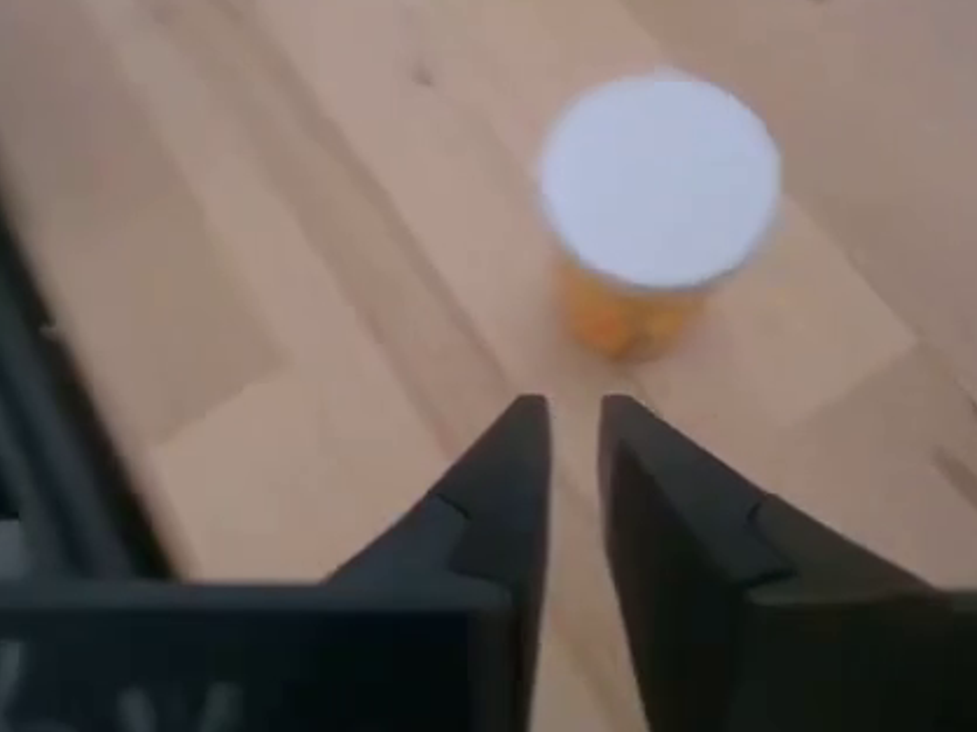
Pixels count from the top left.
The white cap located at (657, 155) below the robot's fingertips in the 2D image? No
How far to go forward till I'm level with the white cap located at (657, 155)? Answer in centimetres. 4.7 cm
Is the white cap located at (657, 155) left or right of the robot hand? Right
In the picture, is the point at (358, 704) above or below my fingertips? Below
